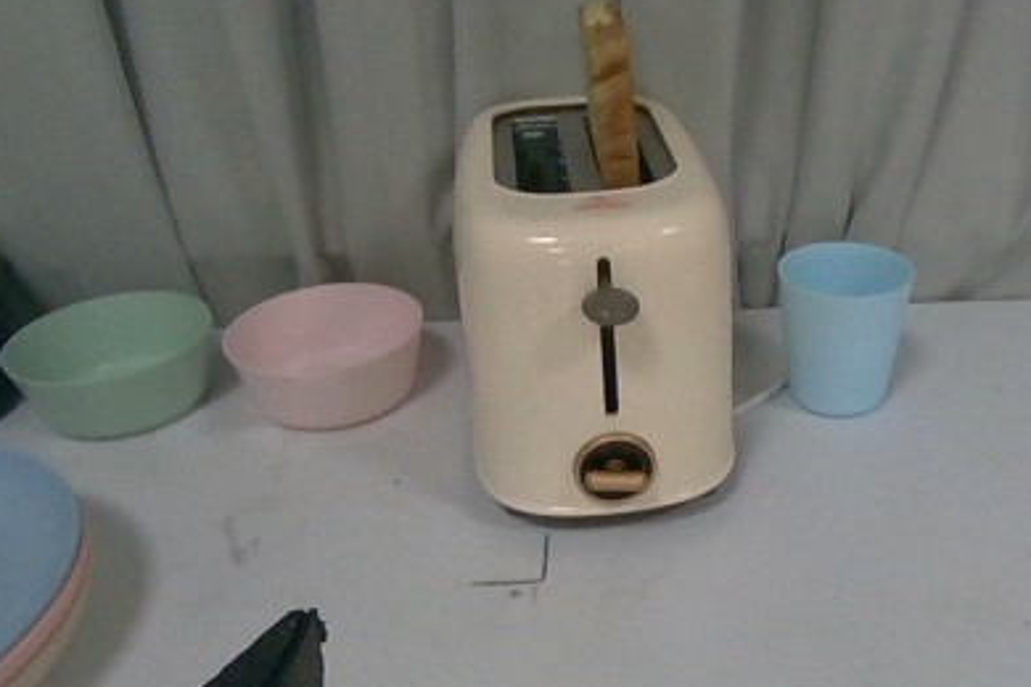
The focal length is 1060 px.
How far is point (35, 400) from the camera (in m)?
0.598
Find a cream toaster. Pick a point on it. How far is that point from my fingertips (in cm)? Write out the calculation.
Where the fingertips would meet: pixel (704, 616), depth ≈ 10.0 cm
Cream toaster: pixel (596, 289), depth ≈ 46.3 cm
Ahead = object depth − fingertip depth = 46.3 − 10.0 = 36.3 cm
Right of the fingertips ≈ -1.9 cm
Down from the fingertips ≈ -6.2 cm
Straight-line distance = √(ahead² + right² + down²) = √(36.3² + (-1.9)² + (-6.2)²) = 36.9 cm
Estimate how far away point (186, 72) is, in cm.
62.7
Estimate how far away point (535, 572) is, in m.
0.506
